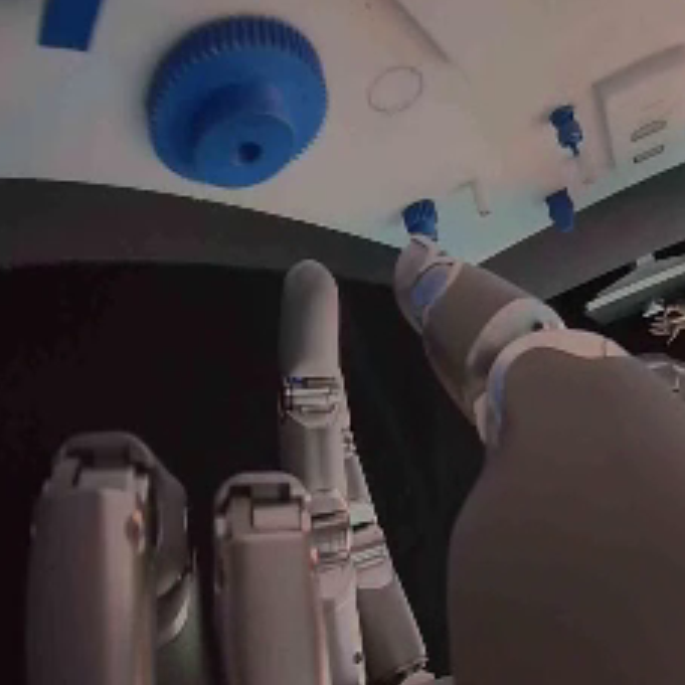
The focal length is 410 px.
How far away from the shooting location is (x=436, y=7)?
12.8 cm

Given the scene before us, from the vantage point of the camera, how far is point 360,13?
0.416 ft

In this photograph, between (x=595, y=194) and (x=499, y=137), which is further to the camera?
(x=595, y=194)

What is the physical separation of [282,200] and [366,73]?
0.078 m

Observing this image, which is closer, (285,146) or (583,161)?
(285,146)

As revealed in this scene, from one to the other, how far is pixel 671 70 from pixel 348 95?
16.3 centimetres

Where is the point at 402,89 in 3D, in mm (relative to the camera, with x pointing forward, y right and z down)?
(166, 22, -88)

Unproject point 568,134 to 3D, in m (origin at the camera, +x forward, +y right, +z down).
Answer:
(0.192, 0.116, -0.097)

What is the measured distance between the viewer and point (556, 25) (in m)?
0.139

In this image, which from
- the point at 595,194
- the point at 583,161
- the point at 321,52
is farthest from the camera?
the point at 595,194

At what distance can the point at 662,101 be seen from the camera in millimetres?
174

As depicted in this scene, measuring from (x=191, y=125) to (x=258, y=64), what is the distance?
27 millimetres

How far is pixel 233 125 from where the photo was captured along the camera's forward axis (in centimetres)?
12.7

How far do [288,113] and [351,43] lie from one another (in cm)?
3.1

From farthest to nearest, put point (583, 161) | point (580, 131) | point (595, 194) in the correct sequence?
point (595, 194) → point (583, 161) → point (580, 131)

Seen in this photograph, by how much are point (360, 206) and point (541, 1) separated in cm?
14.0

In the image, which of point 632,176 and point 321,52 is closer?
point 321,52

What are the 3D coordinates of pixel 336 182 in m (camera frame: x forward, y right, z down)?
(0.218, -0.005, -0.069)

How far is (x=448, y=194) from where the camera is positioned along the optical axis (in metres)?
0.262

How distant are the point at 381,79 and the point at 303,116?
3.7 cm

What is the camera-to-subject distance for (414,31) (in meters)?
0.139

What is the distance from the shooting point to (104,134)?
135 mm

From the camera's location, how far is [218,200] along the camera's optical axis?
20.0 cm
